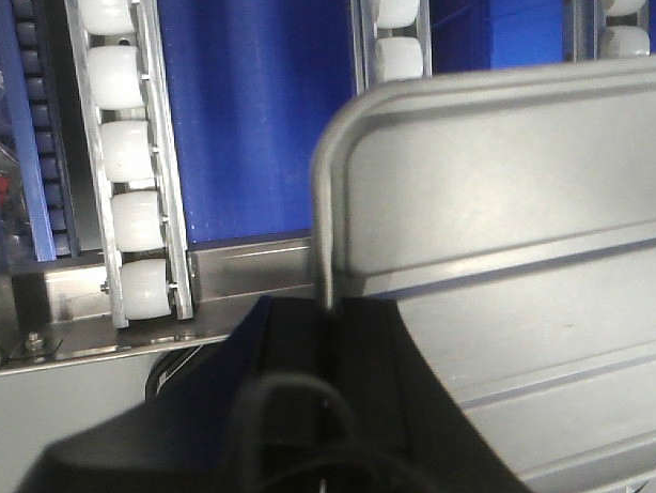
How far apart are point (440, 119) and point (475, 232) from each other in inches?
1.29

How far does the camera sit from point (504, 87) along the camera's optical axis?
0.401 feet

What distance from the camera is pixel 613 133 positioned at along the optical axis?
0.460ft

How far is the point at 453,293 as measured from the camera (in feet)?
0.469

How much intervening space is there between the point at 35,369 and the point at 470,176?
9.19 inches

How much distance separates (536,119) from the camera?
0.132 m

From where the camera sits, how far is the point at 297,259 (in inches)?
11.96

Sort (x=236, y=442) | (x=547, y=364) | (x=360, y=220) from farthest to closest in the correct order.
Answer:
(x=547, y=364) → (x=360, y=220) → (x=236, y=442)

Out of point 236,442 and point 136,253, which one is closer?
point 236,442

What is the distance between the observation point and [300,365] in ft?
0.310

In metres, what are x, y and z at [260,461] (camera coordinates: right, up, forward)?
(-0.009, -0.029, 0.073)

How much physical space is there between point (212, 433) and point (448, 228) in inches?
3.34

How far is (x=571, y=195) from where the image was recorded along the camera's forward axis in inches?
5.67

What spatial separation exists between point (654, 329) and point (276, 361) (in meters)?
0.136

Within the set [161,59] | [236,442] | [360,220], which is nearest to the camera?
[236,442]

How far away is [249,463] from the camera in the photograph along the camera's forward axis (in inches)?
2.80

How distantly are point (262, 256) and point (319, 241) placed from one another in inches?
7.16

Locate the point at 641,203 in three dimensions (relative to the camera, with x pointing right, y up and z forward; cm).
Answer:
(8.9, 1.2, 15.3)

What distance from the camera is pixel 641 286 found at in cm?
16.5

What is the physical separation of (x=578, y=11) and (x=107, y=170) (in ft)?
0.933

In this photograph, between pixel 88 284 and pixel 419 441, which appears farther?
pixel 88 284

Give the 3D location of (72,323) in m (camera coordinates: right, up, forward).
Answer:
(-0.138, -0.042, 0.286)

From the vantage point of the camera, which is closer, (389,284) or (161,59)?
(389,284)
